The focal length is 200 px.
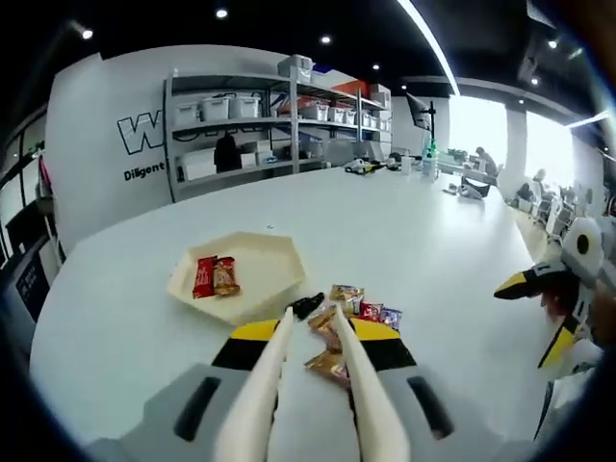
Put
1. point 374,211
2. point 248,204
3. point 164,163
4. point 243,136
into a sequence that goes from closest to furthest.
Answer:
point 374,211, point 248,204, point 164,163, point 243,136

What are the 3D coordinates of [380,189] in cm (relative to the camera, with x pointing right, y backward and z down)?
(28.6, -80.5, -17.8)

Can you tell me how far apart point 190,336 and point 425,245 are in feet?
1.399

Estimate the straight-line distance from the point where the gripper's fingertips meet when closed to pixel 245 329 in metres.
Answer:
0.046

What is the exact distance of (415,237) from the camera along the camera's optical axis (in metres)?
0.403

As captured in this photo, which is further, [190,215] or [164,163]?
[164,163]

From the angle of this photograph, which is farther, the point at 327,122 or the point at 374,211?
the point at 327,122

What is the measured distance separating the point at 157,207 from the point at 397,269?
2.509m

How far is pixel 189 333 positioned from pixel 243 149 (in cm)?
260.1

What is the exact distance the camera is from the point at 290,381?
5.86 inches

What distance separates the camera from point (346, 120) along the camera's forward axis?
2837 mm

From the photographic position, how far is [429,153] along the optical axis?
988mm

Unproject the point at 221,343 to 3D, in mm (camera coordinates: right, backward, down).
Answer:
(-100, -184, 123)

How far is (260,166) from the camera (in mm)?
2128

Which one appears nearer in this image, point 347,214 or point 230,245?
point 230,245

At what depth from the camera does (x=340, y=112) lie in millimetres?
2686

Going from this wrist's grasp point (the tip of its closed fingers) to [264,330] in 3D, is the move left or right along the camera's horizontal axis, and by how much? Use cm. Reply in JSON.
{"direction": "left", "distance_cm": 2.1}

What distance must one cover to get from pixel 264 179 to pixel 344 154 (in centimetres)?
121.4

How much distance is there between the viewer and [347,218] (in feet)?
1.642

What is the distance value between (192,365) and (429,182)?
1236 millimetres

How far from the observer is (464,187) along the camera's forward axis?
736 mm

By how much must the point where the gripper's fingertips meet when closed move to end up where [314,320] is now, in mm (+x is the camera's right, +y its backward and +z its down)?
(5, -82, 45)

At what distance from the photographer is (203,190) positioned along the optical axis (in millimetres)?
2145

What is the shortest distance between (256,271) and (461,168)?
331.1 cm

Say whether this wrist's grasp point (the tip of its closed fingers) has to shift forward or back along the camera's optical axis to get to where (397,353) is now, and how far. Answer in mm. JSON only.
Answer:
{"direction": "back", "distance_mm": 60}

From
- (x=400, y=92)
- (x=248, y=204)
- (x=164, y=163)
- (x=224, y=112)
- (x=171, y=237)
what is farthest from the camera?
(x=400, y=92)

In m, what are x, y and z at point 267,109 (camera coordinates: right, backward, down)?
(-0.638, -2.444, -1.729)
